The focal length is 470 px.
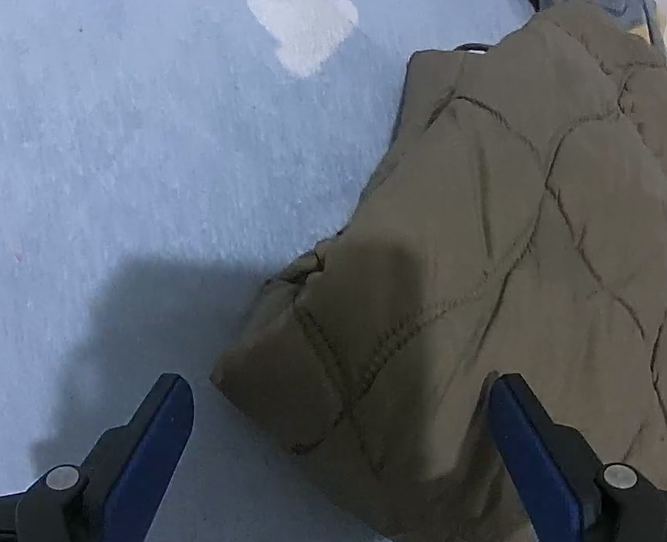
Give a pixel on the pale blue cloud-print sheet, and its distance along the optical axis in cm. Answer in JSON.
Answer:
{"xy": [1, 87], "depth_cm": 12.5}

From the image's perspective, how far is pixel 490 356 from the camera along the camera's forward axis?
12.6 cm

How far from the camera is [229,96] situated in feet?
0.590

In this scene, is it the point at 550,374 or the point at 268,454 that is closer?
the point at 550,374

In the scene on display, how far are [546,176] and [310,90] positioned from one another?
114 mm

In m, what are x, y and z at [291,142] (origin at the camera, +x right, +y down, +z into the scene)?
(-0.018, -0.054, 0.192)

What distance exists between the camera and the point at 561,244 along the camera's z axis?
0.481 feet

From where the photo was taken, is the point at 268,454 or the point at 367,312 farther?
the point at 268,454

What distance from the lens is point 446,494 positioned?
0.389ft

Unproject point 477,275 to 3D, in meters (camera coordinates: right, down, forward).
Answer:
(0.041, 0.002, 0.130)

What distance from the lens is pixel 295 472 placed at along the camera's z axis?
0.160m

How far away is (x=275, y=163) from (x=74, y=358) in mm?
107

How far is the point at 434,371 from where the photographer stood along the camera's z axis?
0.119 meters

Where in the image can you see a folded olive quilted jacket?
(538, 294)

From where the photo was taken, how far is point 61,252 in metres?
0.130

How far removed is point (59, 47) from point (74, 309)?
9.7cm

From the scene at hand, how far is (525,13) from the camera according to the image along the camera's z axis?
1.345ft

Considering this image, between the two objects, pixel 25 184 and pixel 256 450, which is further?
pixel 256 450

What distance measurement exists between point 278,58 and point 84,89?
0.091 meters
